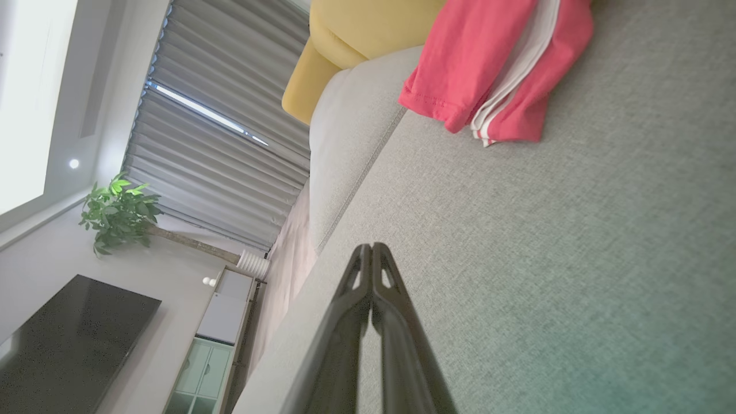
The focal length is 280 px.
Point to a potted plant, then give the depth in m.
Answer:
[117,210], 2.699 m

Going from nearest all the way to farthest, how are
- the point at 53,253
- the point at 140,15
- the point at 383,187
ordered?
the point at 383,187 → the point at 53,253 → the point at 140,15

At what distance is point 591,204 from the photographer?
0.424 ft

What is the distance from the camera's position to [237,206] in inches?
151.55

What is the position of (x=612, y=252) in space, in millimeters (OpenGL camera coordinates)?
(102, -9, -116)

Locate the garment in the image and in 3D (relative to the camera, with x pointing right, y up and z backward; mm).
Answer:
(494,64), at (80, 106, -177)

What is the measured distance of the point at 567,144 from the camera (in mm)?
150

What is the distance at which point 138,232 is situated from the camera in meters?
2.960

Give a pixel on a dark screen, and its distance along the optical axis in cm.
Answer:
(69, 340), 190.1 cm

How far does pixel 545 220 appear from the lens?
145 mm

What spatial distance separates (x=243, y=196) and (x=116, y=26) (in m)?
2.100

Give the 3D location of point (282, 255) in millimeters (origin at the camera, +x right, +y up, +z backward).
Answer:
(-936, -272, -3094)

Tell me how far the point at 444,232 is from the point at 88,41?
3769 millimetres

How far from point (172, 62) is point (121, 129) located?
98.6 centimetres

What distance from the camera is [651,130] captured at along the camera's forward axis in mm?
119

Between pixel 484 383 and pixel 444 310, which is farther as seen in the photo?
pixel 444 310

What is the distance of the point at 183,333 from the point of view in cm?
250.3

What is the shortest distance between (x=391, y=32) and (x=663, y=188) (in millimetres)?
825

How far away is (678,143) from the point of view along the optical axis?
109 mm

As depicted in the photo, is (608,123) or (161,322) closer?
(608,123)
